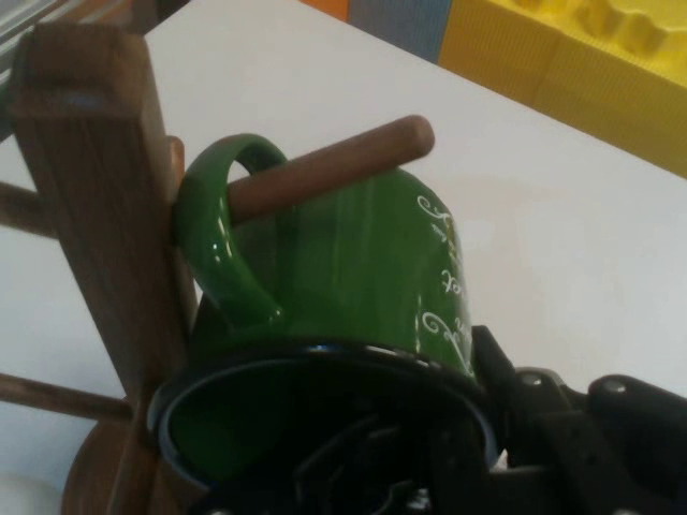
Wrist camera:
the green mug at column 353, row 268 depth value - 0.147 m
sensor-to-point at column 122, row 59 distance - 0.116 m
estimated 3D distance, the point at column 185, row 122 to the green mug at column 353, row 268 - 0.432 m
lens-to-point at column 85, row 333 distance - 0.424 m
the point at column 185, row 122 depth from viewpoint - 0.542 m
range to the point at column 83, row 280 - 0.149 m
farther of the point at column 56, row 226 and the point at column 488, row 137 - the point at column 488, row 137
